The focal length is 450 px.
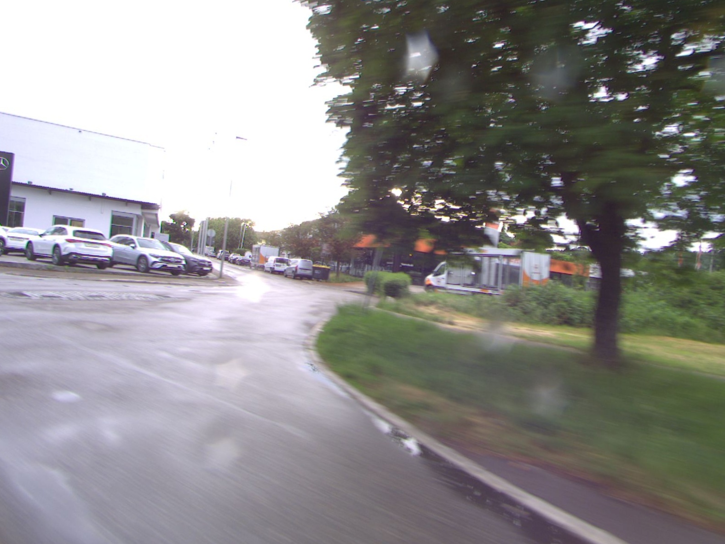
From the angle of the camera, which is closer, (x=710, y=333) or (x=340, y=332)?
(x=340, y=332)

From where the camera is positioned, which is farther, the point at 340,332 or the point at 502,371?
the point at 340,332

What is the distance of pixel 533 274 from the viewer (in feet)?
74.9

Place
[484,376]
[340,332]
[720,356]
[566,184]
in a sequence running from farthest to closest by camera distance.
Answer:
[720,356]
[340,332]
[484,376]
[566,184]

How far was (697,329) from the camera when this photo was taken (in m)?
20.9

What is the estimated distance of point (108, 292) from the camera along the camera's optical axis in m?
14.3

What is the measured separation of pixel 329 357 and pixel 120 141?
46793mm

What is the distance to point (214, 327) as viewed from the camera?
9.84 metres

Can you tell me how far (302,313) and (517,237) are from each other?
6.76 meters

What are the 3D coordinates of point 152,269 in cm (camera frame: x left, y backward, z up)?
(948, -2132, 10)

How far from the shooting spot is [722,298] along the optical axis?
79.8 ft

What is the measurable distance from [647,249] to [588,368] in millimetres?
2868

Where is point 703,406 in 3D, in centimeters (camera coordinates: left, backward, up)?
(-453, -572, -171)

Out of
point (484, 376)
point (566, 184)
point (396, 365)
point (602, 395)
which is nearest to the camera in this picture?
point (566, 184)

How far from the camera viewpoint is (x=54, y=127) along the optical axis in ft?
145

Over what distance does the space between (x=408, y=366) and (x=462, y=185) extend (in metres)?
3.11

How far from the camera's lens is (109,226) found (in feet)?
152

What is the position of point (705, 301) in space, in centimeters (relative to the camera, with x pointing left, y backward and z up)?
(-1862, -2343, -153)

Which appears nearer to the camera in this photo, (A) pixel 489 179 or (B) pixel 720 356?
(A) pixel 489 179

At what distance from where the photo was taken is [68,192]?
147 ft

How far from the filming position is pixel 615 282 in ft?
25.9

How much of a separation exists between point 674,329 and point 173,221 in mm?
44189

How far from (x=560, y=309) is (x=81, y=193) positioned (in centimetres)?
4461
